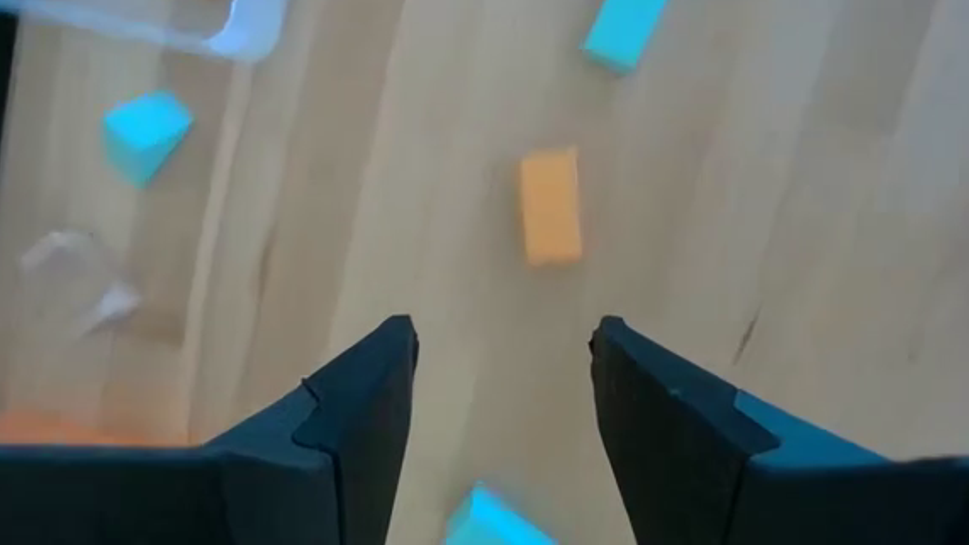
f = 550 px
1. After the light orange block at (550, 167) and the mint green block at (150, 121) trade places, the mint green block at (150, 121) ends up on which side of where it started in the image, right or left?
right
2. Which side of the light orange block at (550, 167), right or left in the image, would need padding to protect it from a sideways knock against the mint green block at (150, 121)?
left
